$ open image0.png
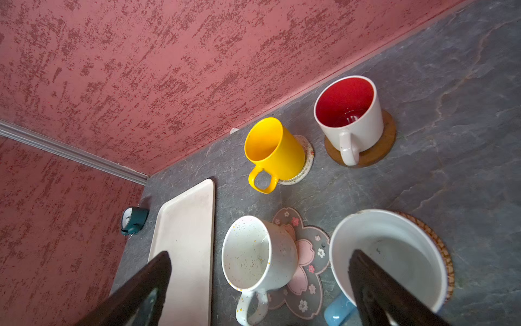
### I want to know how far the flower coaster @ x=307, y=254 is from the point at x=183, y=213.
About 0.397 m.

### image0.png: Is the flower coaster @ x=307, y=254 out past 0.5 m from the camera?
No.

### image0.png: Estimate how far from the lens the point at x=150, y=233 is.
About 0.622 m.

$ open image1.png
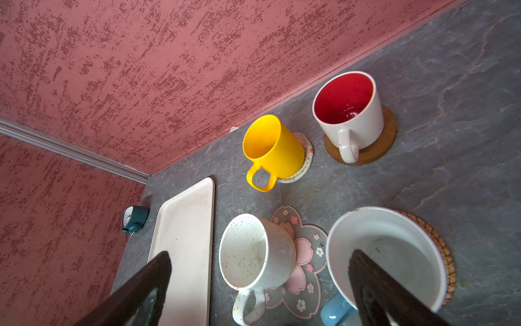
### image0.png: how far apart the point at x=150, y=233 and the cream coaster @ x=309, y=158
About 0.590 m.

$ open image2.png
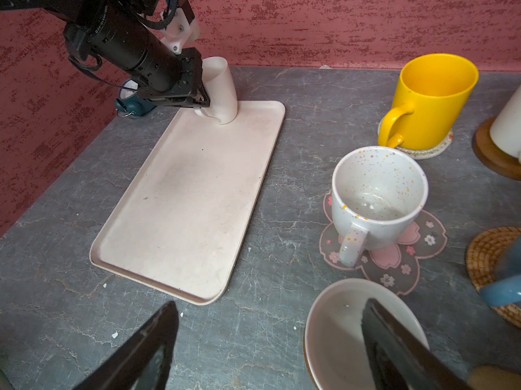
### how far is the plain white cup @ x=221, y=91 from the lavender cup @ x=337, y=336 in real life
About 0.399 m.

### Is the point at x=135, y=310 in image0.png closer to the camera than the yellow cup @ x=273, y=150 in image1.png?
Yes.

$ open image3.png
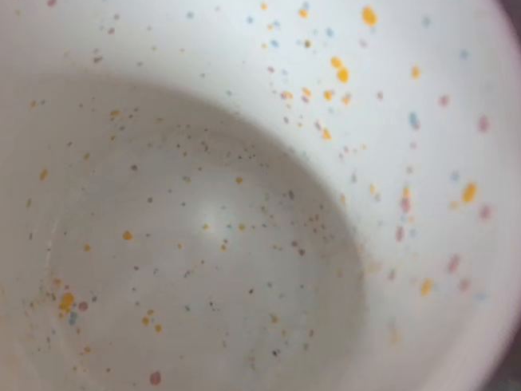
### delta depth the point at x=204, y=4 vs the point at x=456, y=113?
About 0.020 m.

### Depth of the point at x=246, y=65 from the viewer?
About 0.112 m.

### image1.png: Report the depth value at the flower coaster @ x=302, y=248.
About 0.295 m.

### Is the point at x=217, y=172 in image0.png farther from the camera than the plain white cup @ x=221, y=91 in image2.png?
Yes.

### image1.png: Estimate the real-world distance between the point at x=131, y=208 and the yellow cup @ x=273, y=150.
About 0.652 m.

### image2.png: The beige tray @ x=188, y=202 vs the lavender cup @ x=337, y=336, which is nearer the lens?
The lavender cup.

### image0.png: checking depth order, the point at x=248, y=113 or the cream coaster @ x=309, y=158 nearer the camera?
The cream coaster @ x=309, y=158.

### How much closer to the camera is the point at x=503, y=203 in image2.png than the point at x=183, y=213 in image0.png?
0.281 m.

